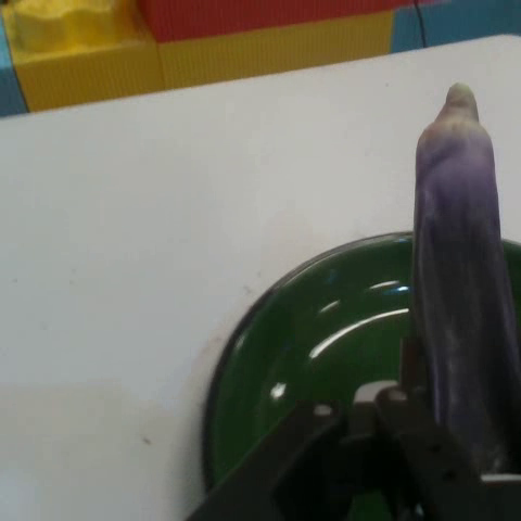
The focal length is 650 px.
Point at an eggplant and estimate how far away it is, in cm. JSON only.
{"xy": [464, 317], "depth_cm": 16.7}
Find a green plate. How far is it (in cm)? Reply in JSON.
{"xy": [321, 335], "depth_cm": 33.6}
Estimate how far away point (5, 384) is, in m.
0.311
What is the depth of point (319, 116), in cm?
49.1
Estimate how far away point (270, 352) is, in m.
0.317
